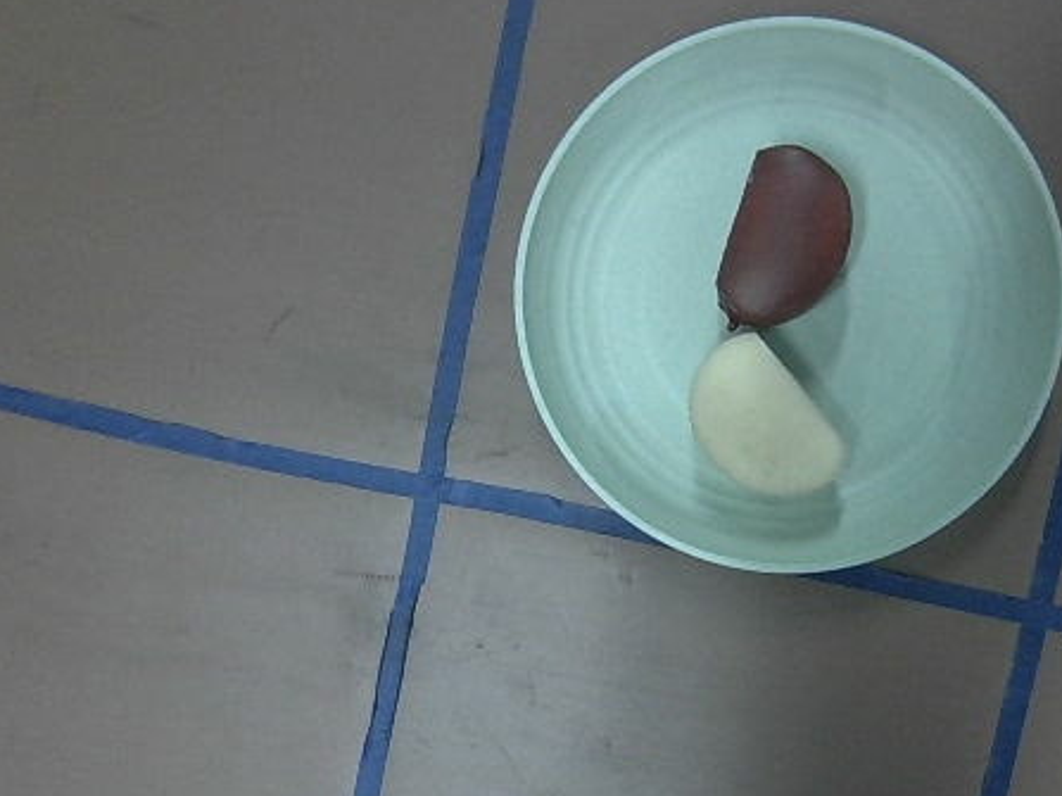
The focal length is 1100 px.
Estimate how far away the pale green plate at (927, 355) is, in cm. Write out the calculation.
True size ≈ 20.1 cm
Opposite edges: (792, 17), (792, 571)
Size in pixels = 571 − 17 = 554 px
Distance = focal length × true size / size in pixels = 1100 × 20.1 / 554 = 39.9 cm
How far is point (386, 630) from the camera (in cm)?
43.9
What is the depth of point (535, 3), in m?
0.42
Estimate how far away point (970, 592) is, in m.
0.43
